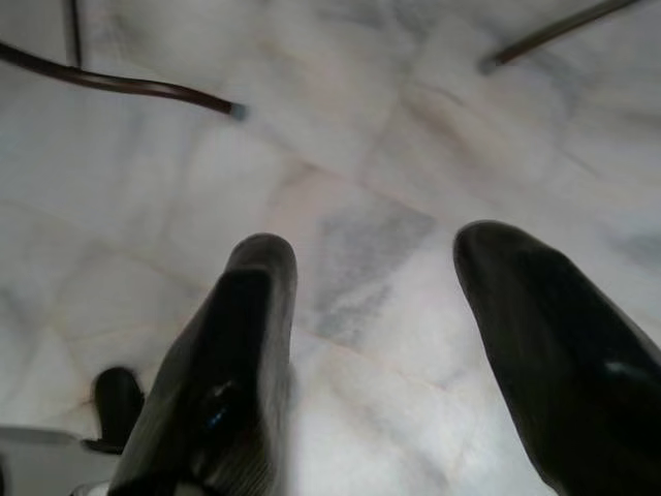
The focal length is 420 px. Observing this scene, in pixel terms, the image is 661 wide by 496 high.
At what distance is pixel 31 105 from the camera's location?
801 mm

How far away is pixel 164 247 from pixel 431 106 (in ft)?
1.626

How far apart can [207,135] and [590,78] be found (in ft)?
2.330

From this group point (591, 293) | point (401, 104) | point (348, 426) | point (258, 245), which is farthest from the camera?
point (401, 104)

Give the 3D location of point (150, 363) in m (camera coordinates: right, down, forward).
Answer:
(-0.273, 0.180, 0.628)

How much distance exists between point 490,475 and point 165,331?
53.2 centimetres

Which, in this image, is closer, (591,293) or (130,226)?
(591,293)

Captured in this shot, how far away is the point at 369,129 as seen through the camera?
699 millimetres

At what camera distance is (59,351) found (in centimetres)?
63.0

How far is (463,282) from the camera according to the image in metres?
0.099

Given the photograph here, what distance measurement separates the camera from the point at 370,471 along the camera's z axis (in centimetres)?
61.7

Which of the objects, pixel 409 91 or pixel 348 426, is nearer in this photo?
pixel 348 426

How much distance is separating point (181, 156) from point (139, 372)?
0.345 meters

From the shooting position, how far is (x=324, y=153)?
2.251ft

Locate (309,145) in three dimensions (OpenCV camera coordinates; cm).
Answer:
(-3.7, -16.2, 69.0)

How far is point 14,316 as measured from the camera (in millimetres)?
639

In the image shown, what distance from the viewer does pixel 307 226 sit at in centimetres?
66.2

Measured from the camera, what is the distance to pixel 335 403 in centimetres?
62.7

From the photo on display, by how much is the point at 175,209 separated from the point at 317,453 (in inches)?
17.00

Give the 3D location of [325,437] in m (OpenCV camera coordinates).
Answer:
(-0.009, 0.288, 0.621)

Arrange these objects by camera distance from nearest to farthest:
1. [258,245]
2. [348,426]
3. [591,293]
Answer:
[591,293] → [258,245] → [348,426]

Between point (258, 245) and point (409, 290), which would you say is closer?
point (258, 245)

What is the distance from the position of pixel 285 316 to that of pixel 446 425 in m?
0.630
